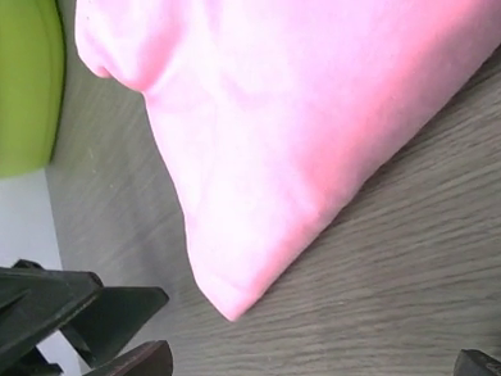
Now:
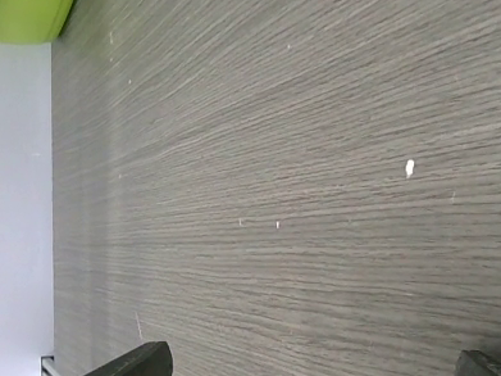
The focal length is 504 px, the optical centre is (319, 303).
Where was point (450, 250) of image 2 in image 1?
[358, 261]
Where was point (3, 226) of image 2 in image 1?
hidden
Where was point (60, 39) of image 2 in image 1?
[51, 163]
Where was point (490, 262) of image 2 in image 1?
[384, 263]
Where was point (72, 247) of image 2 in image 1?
hidden
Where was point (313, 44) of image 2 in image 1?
hidden
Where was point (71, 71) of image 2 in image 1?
[64, 187]
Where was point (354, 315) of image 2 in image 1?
[308, 331]
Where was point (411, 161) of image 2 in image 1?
hidden
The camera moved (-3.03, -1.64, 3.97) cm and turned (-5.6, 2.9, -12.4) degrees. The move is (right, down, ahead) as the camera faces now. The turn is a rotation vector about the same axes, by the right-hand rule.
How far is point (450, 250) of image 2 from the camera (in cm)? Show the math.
Same point in image 1: (358, 261)
Lens distortion: small
Without the rotation = (358, 261) rotated by (5.6, -2.9, 12.4) degrees = (346, 218)
Disparity in x = 346 - 450 = -104 px
Pixels from centre = 346 - 319 = 27 px
Depth = (focal length * move right - pixels from centre * move ahead) / disparity = (504 * (-3.03) - 27 * 3.97) / (-104) = (-1527.12 - 107.19) / (-104) = -1634.31 / (-104) = 15.7 cm
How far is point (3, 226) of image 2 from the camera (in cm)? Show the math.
Same point in image 1: hidden, so can't triangulate
Depth ≈ 63.5 cm
